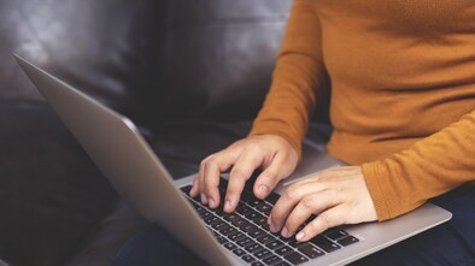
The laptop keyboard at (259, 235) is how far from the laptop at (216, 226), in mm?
About 66 mm.
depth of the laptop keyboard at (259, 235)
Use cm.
About 139 cm.
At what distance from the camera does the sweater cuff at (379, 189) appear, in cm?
About 139 cm.
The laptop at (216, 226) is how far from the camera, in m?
About 1.43 m.
